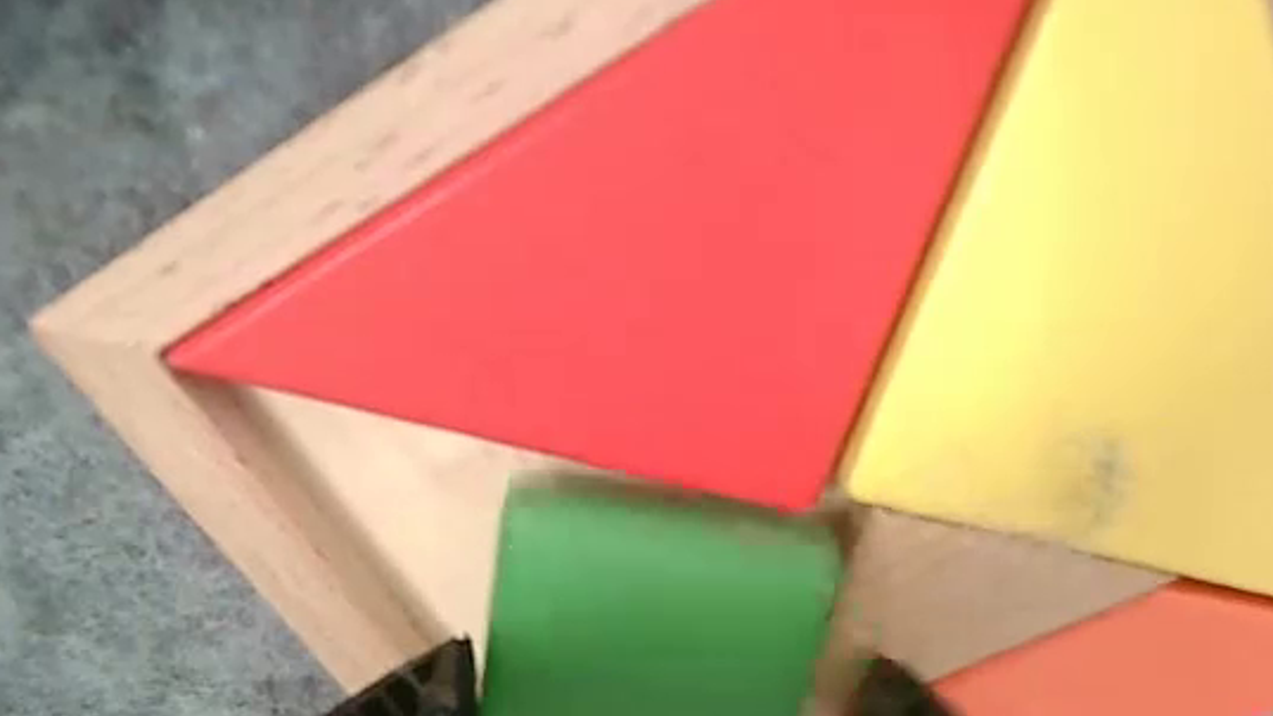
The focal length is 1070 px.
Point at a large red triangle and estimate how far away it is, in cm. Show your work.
Position in the image: (669, 271)
Edge pixels: (569, 90), (824, 487)
Size in pixels = sqrt((824 - 569)**2 + (487 - 90)**2) = 472 px
Physical size ~ 4.8 cm
Depth = focal length * physical size / size in pixels = 1070 * 4.8 / 472 = 10.9 cm
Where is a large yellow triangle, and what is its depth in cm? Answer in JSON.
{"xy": [1120, 295], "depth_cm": 10.6}
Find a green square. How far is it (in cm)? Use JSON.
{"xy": [657, 636], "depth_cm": 11.5}
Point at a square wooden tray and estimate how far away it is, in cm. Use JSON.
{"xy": [269, 446], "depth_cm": 12.2}
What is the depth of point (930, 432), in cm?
11.2
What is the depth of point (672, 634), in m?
0.115
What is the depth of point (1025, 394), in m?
0.110
